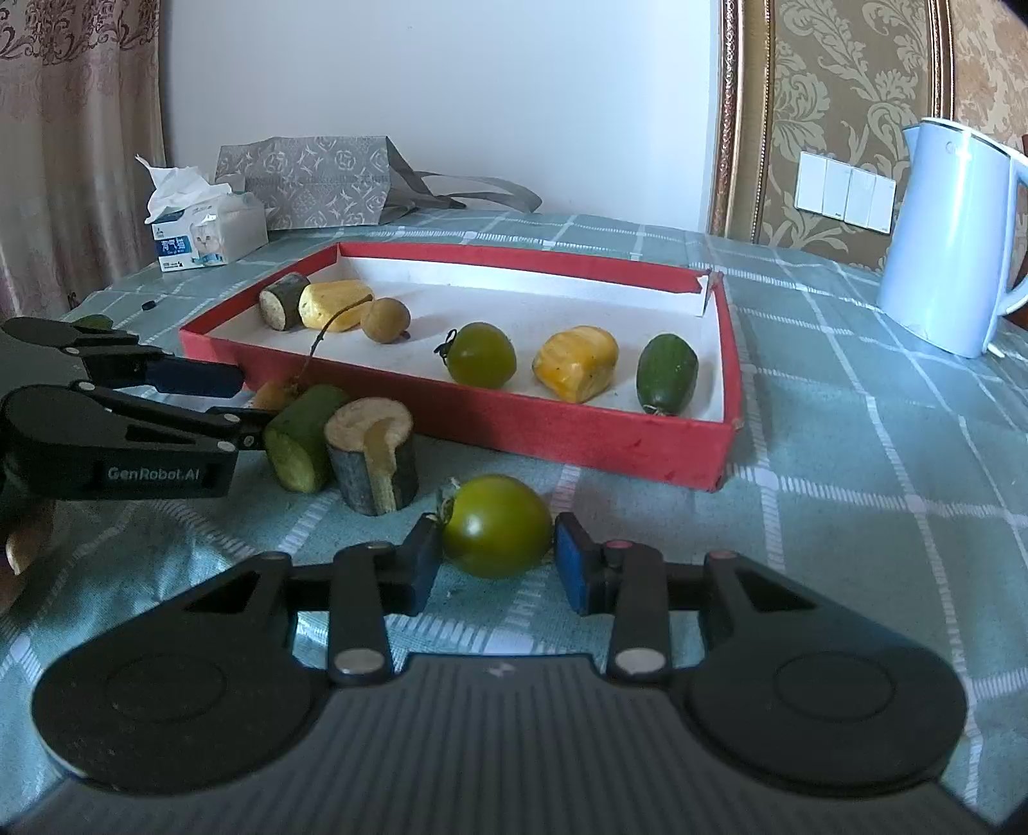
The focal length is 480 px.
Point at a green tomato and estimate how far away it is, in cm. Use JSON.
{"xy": [498, 532], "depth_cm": 12.8}
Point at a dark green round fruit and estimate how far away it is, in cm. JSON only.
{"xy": [669, 367], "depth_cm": 21.7}
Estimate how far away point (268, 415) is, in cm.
19.3
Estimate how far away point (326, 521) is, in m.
0.18
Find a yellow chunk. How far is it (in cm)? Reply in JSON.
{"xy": [576, 360], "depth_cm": 23.6}
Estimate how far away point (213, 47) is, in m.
0.74
